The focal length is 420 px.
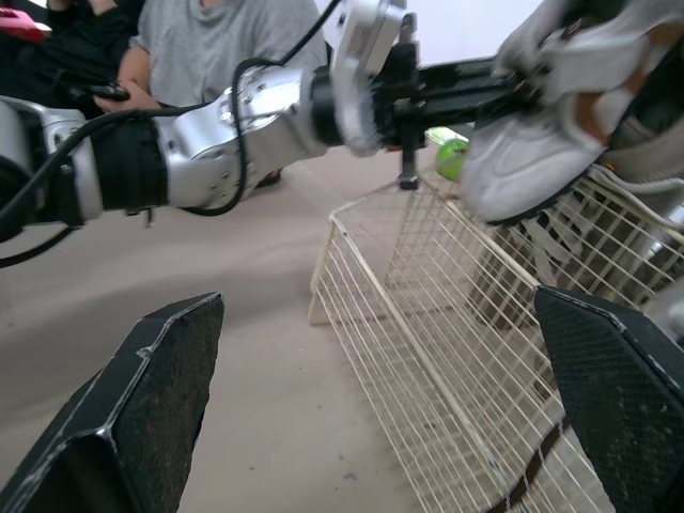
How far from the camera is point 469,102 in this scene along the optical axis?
0.234 m

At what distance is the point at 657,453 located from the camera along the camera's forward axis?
0.062m

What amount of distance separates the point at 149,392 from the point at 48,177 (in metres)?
0.207

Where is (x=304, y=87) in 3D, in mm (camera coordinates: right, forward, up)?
(-23, 259, 108)

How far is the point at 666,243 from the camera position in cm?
23.1

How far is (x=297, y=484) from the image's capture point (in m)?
0.241

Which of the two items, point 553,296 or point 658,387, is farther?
point 553,296

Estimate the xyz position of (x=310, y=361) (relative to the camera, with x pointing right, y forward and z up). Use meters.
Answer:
(-0.023, 0.314, -0.076)

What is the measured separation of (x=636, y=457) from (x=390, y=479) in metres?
0.216

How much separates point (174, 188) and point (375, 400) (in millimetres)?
198

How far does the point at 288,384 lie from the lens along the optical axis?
29.4 centimetres

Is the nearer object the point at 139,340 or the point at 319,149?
the point at 139,340

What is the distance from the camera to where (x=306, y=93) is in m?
0.259

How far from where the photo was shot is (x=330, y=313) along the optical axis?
0.356 m

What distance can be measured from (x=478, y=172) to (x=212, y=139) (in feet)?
0.532

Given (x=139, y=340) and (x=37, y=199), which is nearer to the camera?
(x=139, y=340)

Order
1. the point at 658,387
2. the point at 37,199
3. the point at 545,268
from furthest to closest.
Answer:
1. the point at 545,268
2. the point at 37,199
3. the point at 658,387

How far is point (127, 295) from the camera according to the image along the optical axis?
32.0cm

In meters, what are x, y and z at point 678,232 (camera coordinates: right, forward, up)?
(0.183, 0.223, 0.015)

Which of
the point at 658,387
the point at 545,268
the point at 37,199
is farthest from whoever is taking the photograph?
the point at 545,268

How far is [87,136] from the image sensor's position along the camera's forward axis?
231 millimetres

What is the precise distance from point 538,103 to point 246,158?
17.5cm

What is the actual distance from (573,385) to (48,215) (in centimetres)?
26.2
